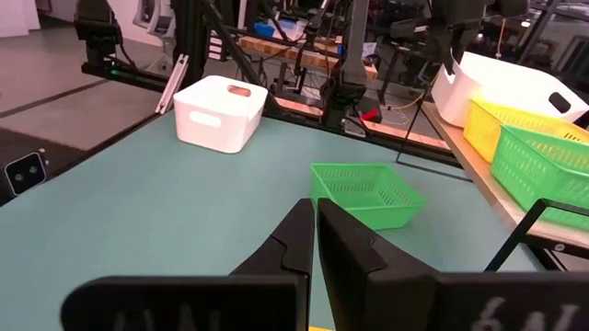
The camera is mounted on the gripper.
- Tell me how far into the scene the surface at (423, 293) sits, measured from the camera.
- 4.2 cm
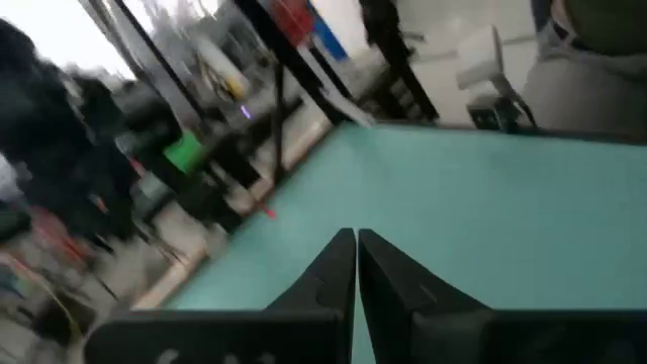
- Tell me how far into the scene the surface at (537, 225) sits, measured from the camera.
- 30.0 cm
